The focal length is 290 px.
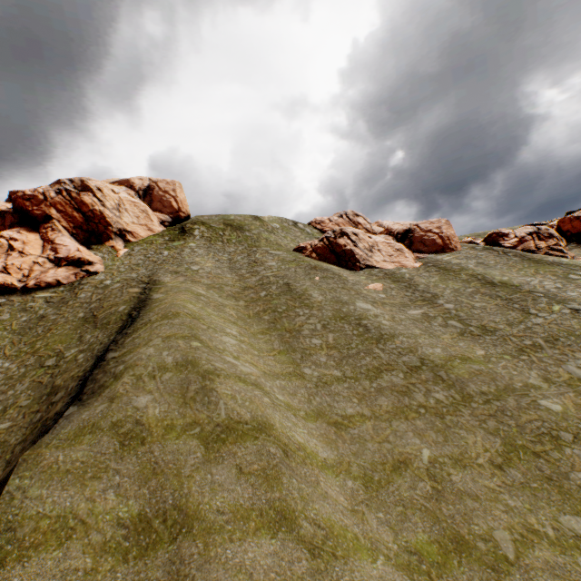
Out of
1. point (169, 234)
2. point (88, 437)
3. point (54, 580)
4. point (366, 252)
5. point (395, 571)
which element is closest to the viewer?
point (54, 580)

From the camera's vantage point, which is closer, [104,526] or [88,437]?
[104,526]

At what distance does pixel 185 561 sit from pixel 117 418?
6171 mm

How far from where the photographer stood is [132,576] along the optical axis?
826 centimetres

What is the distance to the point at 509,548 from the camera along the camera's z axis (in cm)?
1087

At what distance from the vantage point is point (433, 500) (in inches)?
489

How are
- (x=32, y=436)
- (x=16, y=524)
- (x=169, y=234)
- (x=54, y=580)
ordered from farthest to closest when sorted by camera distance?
1. (x=169, y=234)
2. (x=32, y=436)
3. (x=16, y=524)
4. (x=54, y=580)

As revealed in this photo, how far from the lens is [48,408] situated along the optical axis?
698 inches

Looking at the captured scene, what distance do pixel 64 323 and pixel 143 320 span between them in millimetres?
12421

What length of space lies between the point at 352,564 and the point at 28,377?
24994mm

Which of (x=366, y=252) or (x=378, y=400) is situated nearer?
(x=378, y=400)

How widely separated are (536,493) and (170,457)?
52.1 ft

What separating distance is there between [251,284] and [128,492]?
2561 cm

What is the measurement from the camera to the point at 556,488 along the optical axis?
12992 millimetres

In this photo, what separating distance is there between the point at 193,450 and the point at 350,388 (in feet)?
34.8

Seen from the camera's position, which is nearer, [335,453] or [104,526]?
[104,526]

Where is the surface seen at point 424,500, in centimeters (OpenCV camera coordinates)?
(572, 898, 1241)

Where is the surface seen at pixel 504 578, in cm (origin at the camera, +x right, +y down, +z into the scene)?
(739, 997, 1005)

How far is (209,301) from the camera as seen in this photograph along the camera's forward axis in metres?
26.7

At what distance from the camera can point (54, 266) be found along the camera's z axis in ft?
118

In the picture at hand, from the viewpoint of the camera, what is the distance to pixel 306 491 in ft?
36.4

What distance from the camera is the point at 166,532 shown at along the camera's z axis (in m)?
9.23

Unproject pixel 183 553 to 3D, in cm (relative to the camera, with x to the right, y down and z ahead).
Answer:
(-318, 785, 867)
